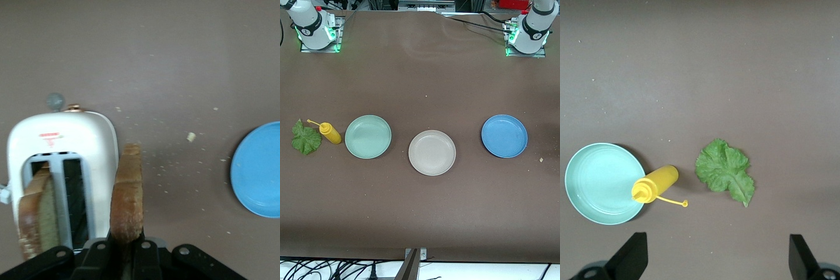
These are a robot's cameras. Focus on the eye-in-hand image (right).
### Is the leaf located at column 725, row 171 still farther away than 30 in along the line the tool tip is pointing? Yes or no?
no

